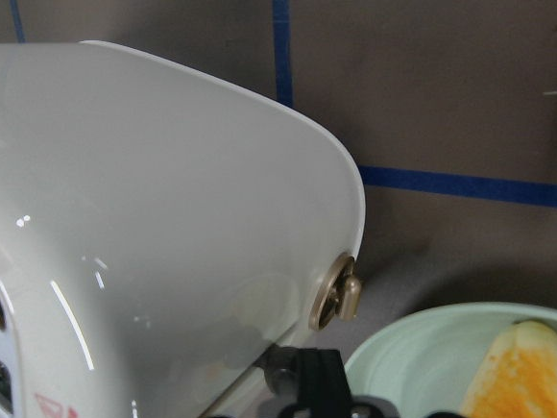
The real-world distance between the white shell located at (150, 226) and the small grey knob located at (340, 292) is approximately 0.09 m.
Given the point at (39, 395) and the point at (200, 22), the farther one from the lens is the point at (200, 22).
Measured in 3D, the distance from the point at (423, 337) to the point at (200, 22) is 0.21 m.
